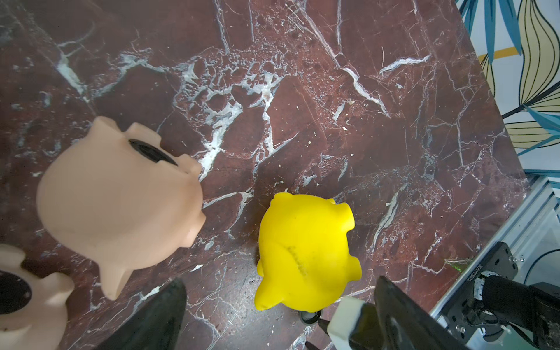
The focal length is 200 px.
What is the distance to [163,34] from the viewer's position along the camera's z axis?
0.24m

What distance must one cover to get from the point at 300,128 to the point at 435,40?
334 mm

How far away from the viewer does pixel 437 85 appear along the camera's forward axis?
0.37 metres

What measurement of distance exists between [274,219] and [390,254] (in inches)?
9.61

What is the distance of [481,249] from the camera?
389 millimetres

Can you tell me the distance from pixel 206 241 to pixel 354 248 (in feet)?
0.72

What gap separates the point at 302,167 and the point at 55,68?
30.1 centimetres

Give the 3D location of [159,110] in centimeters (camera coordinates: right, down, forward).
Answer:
(-14.5, -7.2, 23.7)

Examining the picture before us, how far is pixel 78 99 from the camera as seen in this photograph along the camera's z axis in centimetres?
21.5

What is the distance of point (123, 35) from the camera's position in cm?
23.0

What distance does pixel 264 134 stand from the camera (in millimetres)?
273

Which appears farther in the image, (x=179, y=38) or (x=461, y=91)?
(x=461, y=91)

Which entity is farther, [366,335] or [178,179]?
[178,179]

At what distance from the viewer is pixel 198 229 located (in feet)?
0.62

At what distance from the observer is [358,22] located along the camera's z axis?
1.069 ft

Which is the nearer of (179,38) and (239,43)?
(179,38)

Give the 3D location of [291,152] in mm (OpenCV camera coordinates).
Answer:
(18, -30, 283)

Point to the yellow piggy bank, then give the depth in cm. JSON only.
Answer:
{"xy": [306, 254], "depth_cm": 18.0}
